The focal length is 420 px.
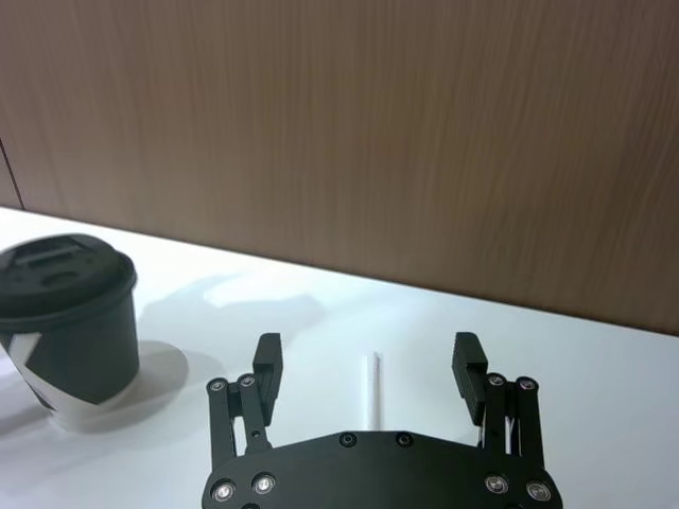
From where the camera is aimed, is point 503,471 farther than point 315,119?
No

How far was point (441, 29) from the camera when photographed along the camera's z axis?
0.34 meters

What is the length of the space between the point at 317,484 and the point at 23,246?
0.27m

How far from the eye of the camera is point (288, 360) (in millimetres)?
348

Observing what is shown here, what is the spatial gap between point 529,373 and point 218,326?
10.77 inches

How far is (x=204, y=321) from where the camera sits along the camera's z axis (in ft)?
1.27

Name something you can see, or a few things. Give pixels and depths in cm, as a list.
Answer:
- straw (372, 388): 32.2 cm

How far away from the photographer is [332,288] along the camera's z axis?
444 millimetres

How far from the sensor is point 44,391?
0.26 meters

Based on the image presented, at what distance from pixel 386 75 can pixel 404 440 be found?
0.33 m

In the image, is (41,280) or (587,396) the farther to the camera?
(587,396)

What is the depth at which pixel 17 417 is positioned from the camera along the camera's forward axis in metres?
0.29

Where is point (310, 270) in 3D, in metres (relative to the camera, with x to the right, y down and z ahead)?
(-0.035, 0.019, 0.475)

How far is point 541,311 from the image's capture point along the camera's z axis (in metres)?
0.42

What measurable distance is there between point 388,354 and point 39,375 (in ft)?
0.82

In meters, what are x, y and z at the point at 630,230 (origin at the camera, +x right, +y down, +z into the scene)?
(0.251, -0.021, 0.359)

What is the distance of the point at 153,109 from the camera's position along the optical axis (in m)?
0.46

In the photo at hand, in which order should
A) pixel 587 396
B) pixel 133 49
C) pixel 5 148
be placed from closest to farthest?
pixel 587 396, pixel 133 49, pixel 5 148
